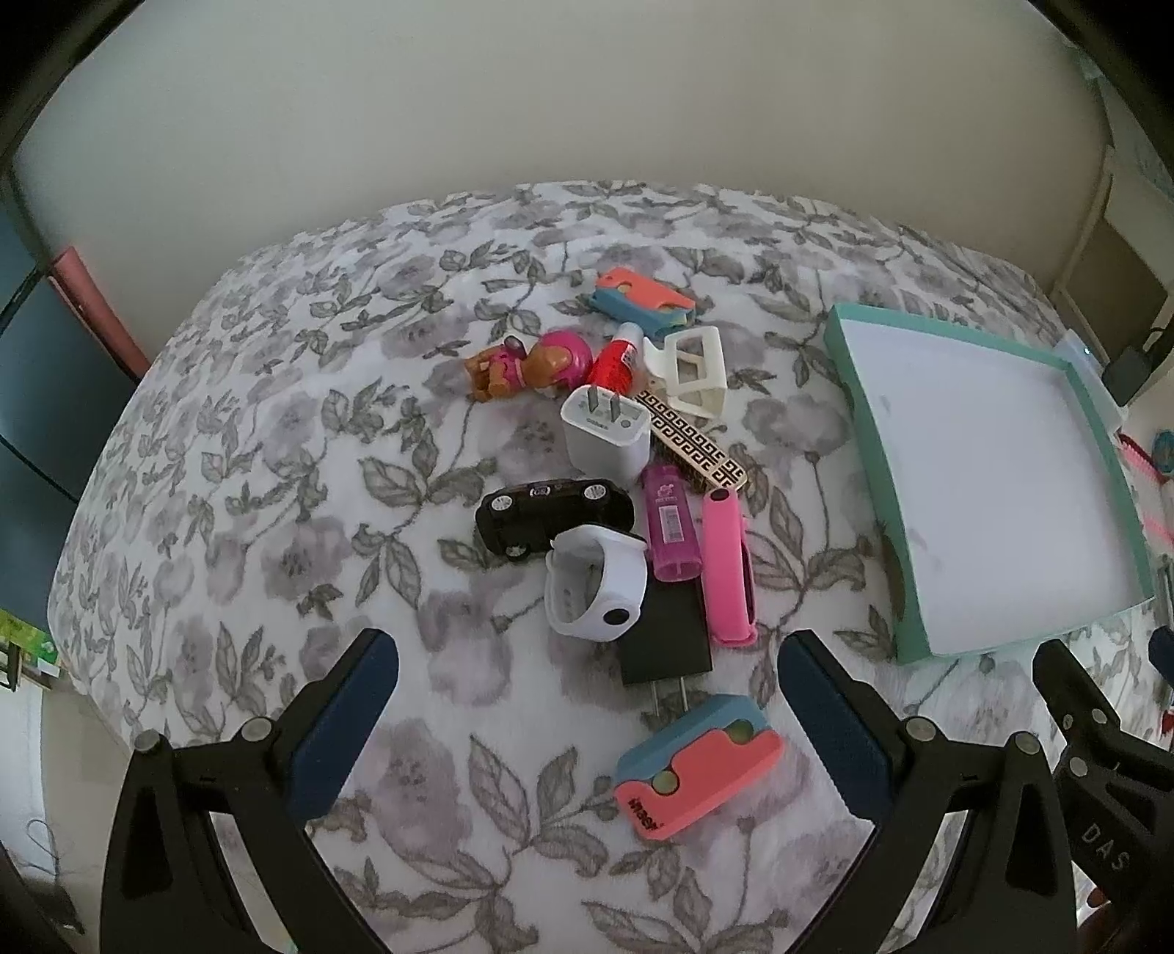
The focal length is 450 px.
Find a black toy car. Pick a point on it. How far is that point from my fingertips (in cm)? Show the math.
Where the fingertips would meet: pixel (584, 621), depth ≈ 13.1 cm
Black toy car: pixel (519, 521), depth ≈ 20.7 cm
Forward = object depth - fingertip depth = 20.7 - 13.1 = 7.6 cm
Right of the fingertips ≈ -3.0 cm
Down from the fingertips ≈ -2.7 cm
Total distance = sqrt(forward^2 + right^2 + down^2) = sqrt(7.6^2 + (-3.0)^2 + (-2.7)^2) = 8.6 cm
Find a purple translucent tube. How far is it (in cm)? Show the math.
Location: (674, 548)
Opposite edges: (648, 525), (692, 518)
Apparent size = sqrt((692 - 648)^2 + (525 - 518)^2) = 45 px
Physical size ≈ 1.9 cm
Distance = focal length * physical size / apparent size = 450 * 1.9 / 45 = 19.0 cm
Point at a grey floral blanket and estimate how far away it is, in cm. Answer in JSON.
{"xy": [283, 492], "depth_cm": 26.6}
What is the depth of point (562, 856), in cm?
15.6
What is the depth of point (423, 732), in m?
0.19
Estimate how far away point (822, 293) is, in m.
0.29
